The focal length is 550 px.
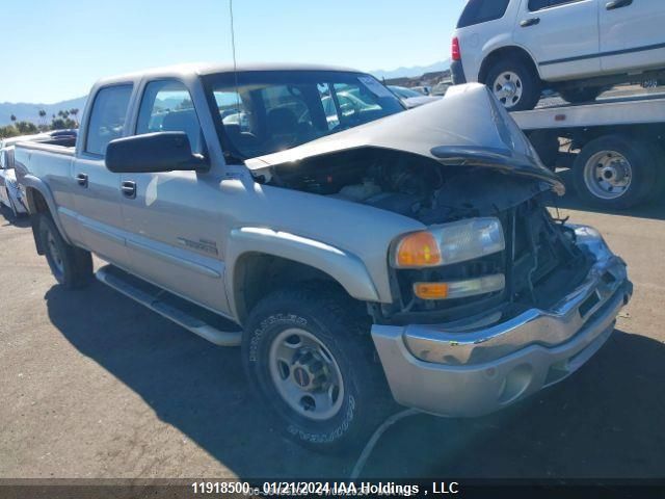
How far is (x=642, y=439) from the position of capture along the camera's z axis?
2738 millimetres

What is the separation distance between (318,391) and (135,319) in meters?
2.59

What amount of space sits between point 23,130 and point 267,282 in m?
36.1

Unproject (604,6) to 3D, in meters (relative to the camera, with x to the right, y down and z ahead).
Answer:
(3.24, -2.89, 6.53)

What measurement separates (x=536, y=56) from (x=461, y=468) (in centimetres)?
623

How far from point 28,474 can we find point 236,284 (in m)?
1.50

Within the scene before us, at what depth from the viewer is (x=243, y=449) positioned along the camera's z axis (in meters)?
2.97

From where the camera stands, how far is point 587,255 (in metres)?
3.20

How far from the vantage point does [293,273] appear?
3.12 m

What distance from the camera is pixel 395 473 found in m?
2.67

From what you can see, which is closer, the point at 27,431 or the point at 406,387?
the point at 406,387

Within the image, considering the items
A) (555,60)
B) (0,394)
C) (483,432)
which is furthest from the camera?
(555,60)

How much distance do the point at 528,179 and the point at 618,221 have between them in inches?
161

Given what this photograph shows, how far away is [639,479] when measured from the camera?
8.15 ft

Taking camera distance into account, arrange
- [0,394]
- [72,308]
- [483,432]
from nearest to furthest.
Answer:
[483,432] < [0,394] < [72,308]

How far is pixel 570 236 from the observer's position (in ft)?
11.2

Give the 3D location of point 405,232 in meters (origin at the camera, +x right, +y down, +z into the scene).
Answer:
(0.31, -0.07, 2.35)

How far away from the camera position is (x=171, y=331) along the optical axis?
4543 millimetres

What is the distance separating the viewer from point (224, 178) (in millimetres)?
3080

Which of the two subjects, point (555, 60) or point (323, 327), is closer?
point (323, 327)

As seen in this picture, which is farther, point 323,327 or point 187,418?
point 187,418

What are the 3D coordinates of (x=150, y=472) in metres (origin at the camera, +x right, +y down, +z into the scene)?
(-0.95, 1.17, 2.86)

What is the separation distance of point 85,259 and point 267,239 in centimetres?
371
